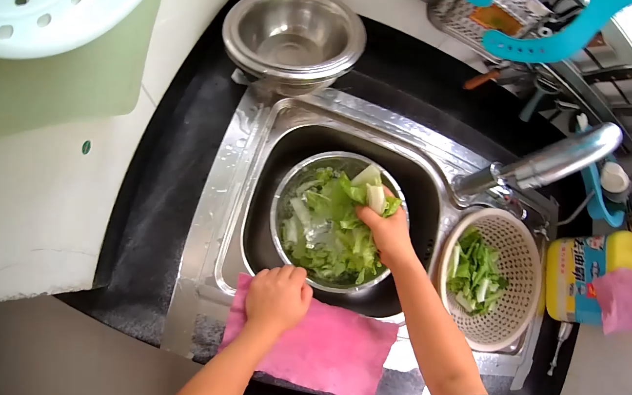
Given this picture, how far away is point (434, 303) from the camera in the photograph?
1.223ft

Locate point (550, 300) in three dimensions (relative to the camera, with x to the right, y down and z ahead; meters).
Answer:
(0.567, 0.227, 0.528)

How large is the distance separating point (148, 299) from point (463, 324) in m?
0.651

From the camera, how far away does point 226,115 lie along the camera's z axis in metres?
0.529

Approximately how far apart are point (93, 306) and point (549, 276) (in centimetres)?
96.6

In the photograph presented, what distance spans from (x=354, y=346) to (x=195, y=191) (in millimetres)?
368

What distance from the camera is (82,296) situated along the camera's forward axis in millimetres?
381

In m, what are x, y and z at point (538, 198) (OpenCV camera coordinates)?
(0.565, -0.017, 0.616)

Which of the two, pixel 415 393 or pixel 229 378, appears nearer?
pixel 229 378

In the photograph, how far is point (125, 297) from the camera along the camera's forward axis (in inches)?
15.89

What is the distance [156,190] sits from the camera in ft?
1.483

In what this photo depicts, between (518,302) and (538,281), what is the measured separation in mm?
75

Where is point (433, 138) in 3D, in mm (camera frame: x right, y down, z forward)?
(232, -123, 562)

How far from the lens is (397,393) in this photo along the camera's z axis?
0.442m

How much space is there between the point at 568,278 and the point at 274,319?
627 mm

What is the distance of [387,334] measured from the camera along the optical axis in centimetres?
46.6

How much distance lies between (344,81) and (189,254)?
1.370 feet

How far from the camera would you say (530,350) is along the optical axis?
51.4 cm

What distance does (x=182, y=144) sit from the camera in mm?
472
